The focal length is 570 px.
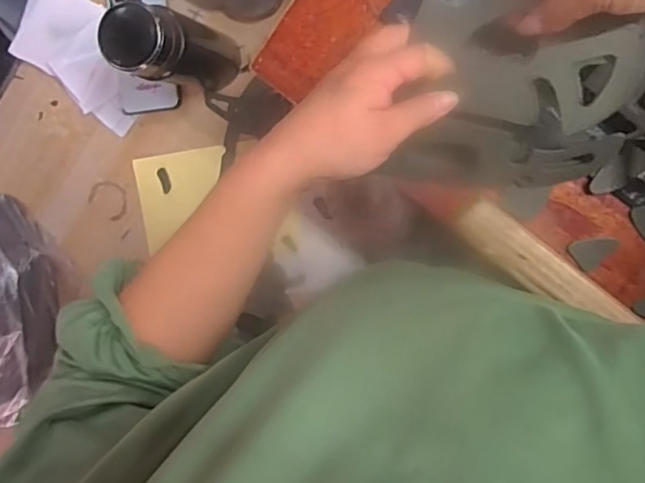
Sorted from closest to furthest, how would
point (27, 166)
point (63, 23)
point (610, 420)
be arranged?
point (610, 420)
point (63, 23)
point (27, 166)

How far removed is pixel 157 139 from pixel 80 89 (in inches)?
4.76

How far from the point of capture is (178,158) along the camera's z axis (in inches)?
28.71

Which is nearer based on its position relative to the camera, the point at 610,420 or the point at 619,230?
the point at 610,420

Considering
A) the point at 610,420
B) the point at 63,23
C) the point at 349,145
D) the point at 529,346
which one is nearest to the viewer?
the point at 610,420

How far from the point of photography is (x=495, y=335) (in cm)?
30.0

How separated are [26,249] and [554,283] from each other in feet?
2.064

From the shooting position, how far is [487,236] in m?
0.411

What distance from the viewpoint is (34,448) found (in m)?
0.307

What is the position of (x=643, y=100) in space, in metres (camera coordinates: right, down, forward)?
(0.196, -0.088, 0.354)

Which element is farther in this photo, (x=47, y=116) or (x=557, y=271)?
(x=47, y=116)

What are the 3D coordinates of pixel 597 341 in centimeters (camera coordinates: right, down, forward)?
(13.0, 4.6, 28.5)

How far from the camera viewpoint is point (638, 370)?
26.4 centimetres

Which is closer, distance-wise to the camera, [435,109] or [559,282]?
[435,109]

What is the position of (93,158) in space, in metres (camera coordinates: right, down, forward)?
(-0.315, -0.116, 0.754)

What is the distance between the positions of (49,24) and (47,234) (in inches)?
11.25

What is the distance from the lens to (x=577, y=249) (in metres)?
0.420

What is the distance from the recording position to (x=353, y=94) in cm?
33.4

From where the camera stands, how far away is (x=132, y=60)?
48.5cm

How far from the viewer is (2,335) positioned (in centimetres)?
70.4

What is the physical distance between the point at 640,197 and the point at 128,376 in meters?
0.361

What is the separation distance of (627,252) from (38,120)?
0.719 m

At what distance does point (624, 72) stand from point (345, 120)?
159 mm
